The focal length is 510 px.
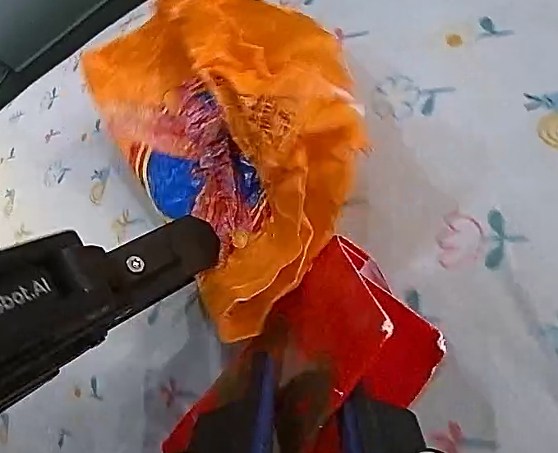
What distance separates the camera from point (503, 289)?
0.377 ft

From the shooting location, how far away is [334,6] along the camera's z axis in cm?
17.9

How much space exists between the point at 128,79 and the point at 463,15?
0.406ft

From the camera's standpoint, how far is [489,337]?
113 millimetres

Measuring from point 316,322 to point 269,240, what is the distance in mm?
28

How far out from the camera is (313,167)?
0.13 m

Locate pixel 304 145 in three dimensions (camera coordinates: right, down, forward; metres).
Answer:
(0.006, -0.020, 0.125)

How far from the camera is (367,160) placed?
5.88 inches

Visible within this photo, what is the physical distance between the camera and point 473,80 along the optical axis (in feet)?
0.45

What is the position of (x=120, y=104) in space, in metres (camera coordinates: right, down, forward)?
(-0.062, -0.047, 0.188)

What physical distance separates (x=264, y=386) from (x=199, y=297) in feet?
0.24

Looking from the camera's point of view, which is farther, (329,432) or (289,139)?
(289,139)

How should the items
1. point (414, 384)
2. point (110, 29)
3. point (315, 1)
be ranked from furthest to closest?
point (110, 29) → point (315, 1) → point (414, 384)

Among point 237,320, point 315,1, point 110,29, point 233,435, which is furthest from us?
point 110,29

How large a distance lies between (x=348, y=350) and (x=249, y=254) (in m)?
0.05

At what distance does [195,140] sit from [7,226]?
177 mm

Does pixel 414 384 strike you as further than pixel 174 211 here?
No

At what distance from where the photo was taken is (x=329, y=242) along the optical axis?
132 millimetres

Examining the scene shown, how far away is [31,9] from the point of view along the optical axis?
670 mm

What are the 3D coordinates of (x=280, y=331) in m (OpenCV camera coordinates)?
(0.000, 0.027, 0.130)

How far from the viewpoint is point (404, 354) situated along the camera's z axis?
0.11 metres

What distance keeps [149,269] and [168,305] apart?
47mm

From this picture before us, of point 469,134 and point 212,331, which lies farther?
point 212,331
